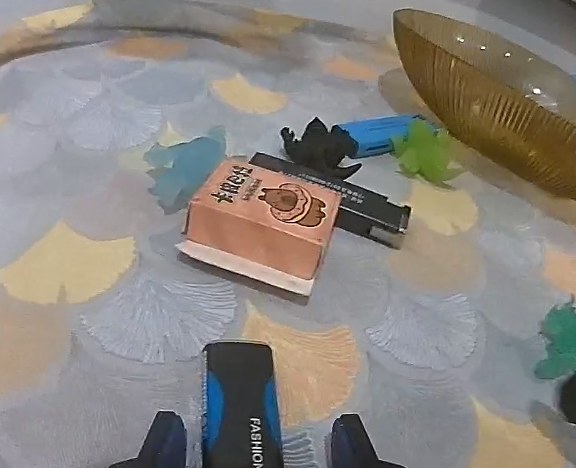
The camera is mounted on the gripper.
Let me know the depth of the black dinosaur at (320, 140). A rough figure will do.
9 in
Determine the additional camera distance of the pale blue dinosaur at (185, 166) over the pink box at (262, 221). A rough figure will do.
1 in
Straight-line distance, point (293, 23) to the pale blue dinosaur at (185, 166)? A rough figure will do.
10 in
